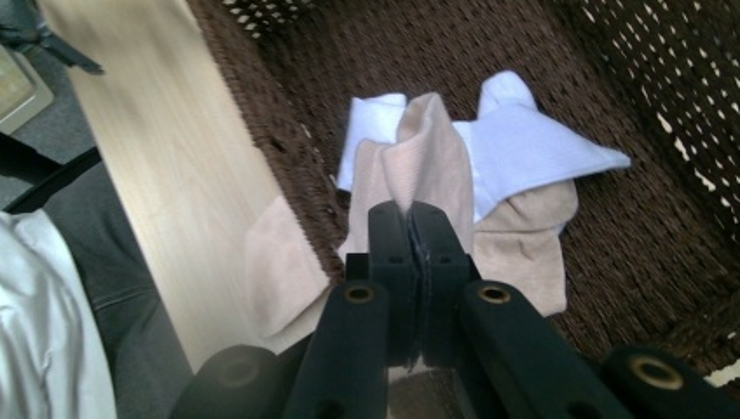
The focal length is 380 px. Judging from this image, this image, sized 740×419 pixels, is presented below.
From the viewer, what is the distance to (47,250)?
0.414 meters

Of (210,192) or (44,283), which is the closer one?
(210,192)

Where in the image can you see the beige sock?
[428,147]

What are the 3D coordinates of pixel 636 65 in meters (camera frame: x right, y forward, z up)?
(0.199, 0.281, 0.107)

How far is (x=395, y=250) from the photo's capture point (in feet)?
0.279

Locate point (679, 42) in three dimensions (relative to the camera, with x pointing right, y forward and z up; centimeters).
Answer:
(20.0, 24.3, 10.7)

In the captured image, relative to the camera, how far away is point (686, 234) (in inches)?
10.81

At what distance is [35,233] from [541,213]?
52.2 cm

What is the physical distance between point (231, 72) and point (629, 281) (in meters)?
0.308

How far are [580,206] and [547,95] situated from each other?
9.3cm

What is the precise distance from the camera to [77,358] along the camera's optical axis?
37.9 cm

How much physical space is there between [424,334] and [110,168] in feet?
1.261

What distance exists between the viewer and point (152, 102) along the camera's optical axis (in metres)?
0.365

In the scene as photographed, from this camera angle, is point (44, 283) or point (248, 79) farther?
point (44, 283)

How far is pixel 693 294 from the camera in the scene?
26.9 centimetres

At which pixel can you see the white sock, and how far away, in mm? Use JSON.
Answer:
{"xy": [526, 147], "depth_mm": 270}

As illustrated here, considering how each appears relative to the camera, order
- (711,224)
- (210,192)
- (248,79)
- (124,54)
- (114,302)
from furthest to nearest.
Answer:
1. (114,302)
2. (124,54)
3. (210,192)
4. (711,224)
5. (248,79)

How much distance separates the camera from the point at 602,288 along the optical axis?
277 millimetres

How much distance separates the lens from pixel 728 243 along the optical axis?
269 millimetres
